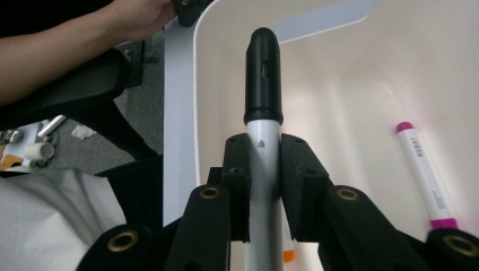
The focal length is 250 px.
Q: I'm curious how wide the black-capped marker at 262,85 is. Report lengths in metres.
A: 0.016 m.
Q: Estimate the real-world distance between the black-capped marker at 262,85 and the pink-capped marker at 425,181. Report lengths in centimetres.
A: 18.8 cm.
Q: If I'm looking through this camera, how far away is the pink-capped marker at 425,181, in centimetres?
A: 20.8 cm.
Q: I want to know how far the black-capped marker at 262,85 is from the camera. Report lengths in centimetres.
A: 11.0 cm.
